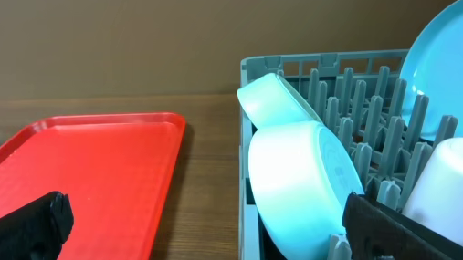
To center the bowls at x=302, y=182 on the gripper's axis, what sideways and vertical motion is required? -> Shift 6.4 cm to the right and 6.5 cm down.
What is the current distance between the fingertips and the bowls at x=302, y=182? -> That's about 12.8 cm.
